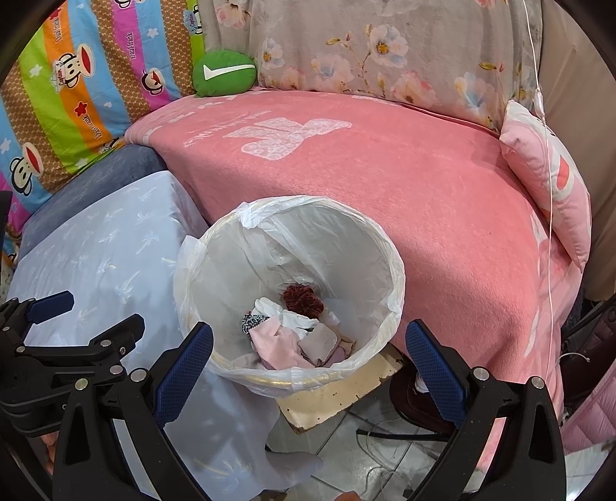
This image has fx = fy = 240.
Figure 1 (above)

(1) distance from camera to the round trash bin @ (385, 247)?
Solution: around 26.4 cm
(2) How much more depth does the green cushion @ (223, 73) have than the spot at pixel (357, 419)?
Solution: around 14.7 cm
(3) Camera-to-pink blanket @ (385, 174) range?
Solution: around 35.4 cm
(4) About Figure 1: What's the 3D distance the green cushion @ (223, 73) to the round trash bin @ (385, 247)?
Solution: around 122.6 cm
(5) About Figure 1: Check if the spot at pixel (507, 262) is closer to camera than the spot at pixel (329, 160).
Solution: yes
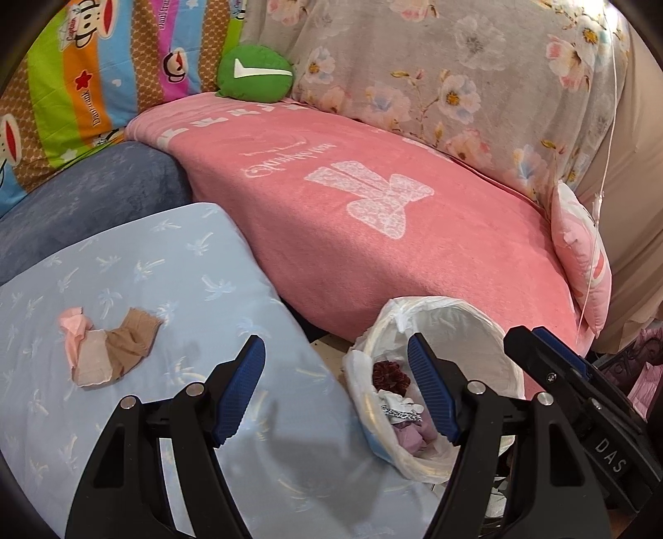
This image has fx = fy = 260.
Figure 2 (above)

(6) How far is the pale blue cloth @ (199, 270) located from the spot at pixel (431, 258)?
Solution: around 34.6 cm
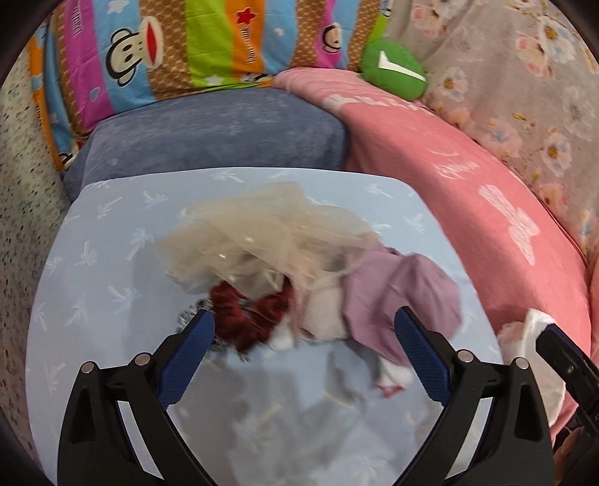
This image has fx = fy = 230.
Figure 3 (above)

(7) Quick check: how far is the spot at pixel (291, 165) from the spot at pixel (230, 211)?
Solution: around 44.1 cm
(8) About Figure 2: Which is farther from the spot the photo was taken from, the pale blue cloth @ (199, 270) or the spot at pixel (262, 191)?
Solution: the spot at pixel (262, 191)
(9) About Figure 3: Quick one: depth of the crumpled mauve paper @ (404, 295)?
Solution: around 19.6 cm
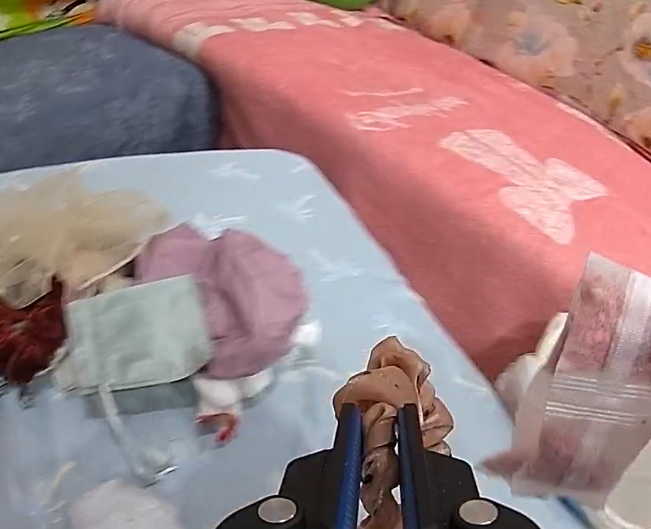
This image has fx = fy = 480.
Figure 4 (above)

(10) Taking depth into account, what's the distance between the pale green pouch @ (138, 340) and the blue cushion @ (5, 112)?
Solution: around 50.2 cm
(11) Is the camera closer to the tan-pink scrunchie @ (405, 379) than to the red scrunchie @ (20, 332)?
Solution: yes
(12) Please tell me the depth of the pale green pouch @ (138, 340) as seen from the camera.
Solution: around 27.9 cm
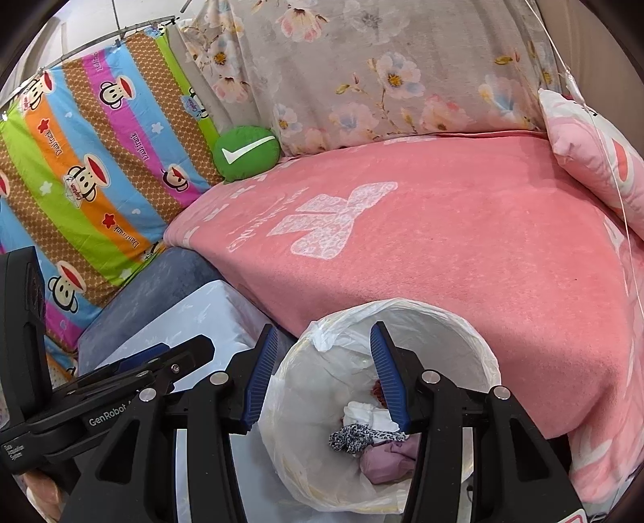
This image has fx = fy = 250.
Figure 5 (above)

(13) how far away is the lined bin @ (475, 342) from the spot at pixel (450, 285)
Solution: around 8.0 cm
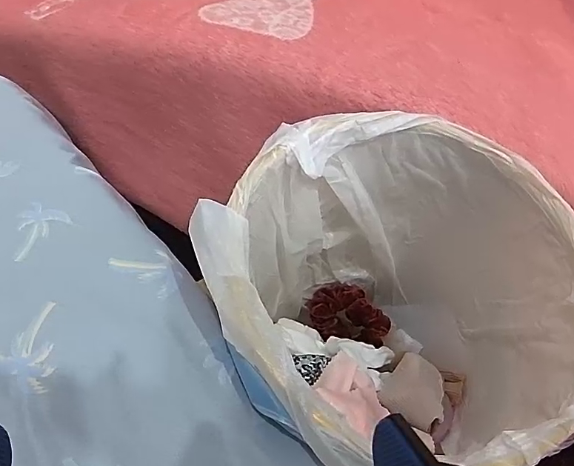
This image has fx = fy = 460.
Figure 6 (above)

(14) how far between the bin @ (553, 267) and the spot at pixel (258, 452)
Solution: around 24.4 cm
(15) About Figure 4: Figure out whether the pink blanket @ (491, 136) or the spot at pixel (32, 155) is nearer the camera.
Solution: the spot at pixel (32, 155)
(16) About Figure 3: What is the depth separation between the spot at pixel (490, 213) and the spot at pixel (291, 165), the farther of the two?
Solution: around 22.0 cm
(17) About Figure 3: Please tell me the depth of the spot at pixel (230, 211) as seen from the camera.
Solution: around 18.4 cm
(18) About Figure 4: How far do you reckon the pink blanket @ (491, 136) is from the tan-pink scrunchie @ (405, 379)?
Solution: around 65.4 cm
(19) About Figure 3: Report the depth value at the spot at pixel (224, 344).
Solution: around 17.4 cm
